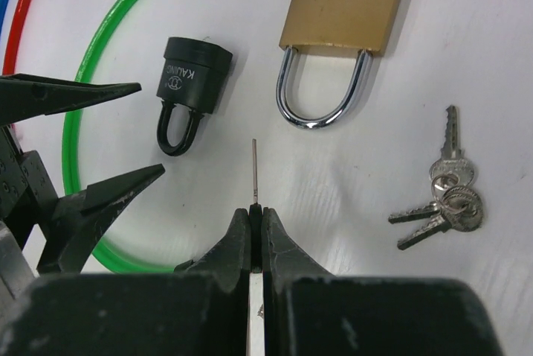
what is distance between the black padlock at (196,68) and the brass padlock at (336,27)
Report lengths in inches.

3.9 inches.

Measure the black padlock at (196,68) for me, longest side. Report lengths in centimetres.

8.8 centimetres.

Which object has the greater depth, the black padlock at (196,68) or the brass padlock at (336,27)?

The black padlock.

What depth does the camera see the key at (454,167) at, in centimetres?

15.9 centimetres.

